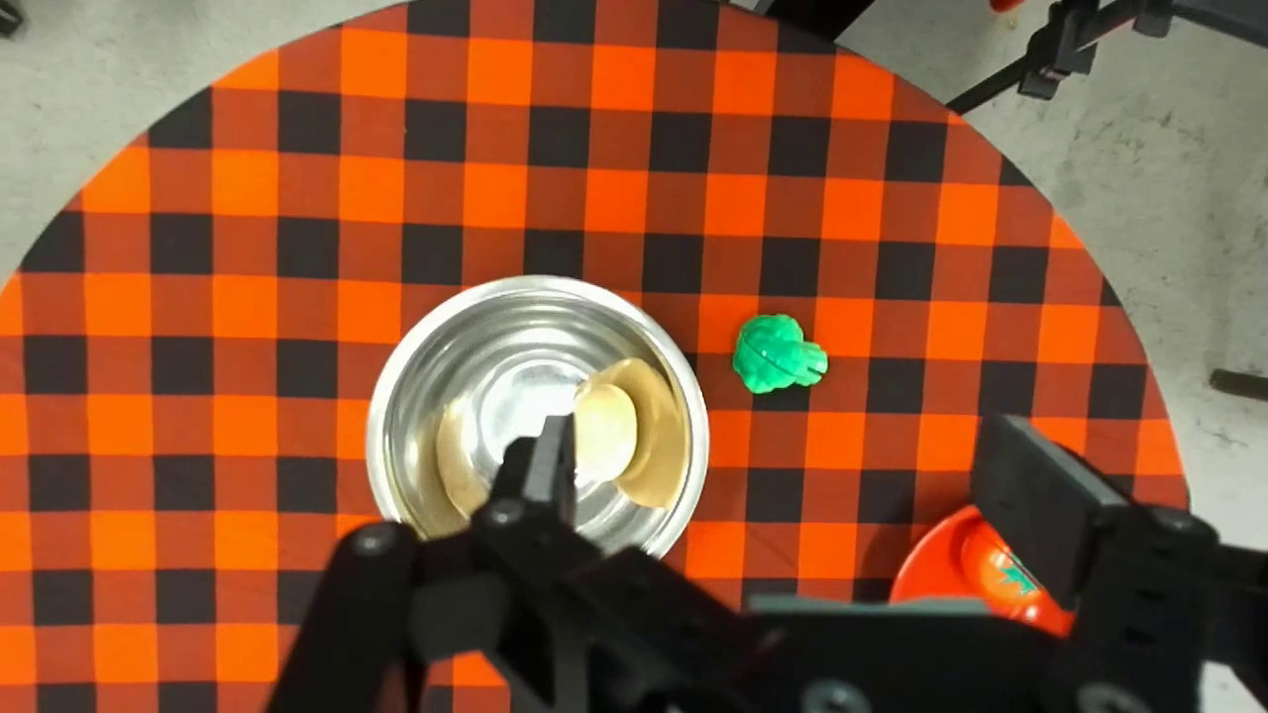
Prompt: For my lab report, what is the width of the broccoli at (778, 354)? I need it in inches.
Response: Something like 2.4 in.

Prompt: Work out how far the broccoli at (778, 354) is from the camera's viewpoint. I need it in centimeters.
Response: Maybe 47.3 cm.

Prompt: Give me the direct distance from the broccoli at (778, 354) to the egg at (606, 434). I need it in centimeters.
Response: 12.3 cm

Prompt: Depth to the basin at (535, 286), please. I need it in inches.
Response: Roughly 16.9 in.

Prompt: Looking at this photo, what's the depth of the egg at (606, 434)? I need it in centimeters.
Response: 46.8 cm, roughly.

